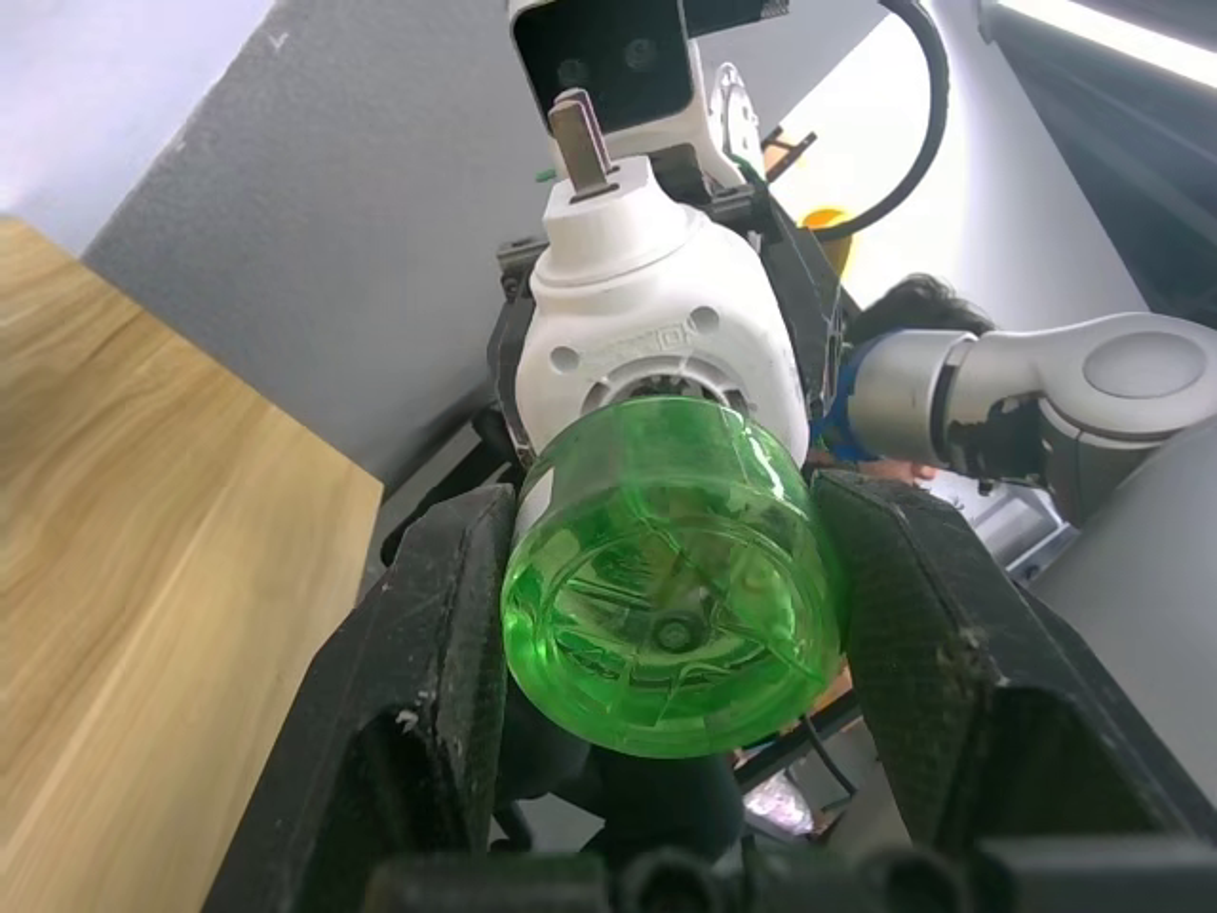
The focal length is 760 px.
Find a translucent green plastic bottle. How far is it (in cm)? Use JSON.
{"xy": [670, 600], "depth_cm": 9.5}
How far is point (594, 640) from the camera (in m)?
0.092
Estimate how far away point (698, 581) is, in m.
0.100
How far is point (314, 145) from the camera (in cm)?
67.3
